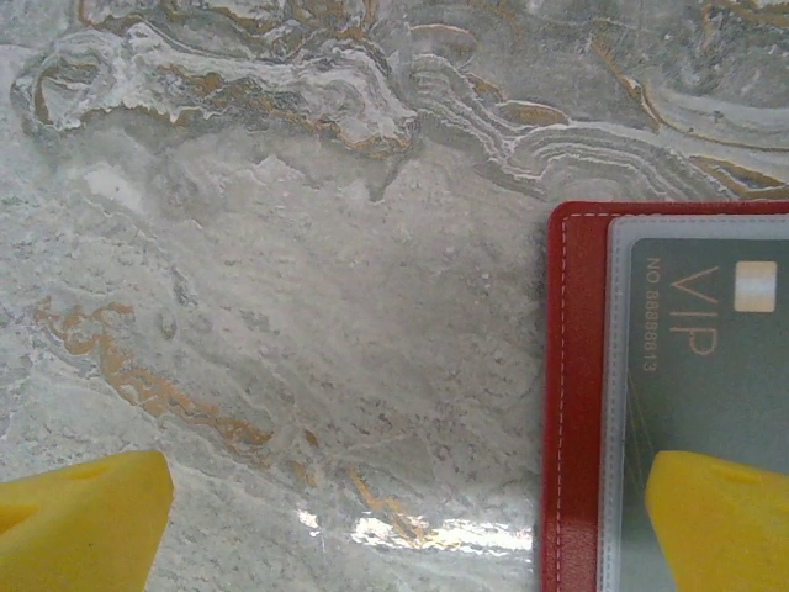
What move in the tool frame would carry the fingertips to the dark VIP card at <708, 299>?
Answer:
6.6 centimetres right; 2.6 centimetres up; 2.7 centimetres forward.
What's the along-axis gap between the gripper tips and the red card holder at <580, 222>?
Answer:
3.7 centimetres.
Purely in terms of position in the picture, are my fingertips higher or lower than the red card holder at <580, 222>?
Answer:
Lower.
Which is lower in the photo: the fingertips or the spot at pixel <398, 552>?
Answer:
The spot at pixel <398, 552>.
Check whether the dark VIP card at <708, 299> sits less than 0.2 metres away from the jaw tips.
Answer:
Yep.
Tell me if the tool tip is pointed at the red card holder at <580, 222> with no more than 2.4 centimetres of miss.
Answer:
Nope.
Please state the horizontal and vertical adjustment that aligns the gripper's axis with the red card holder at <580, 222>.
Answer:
3.9 centimetres right; 4.0 centimetres up.
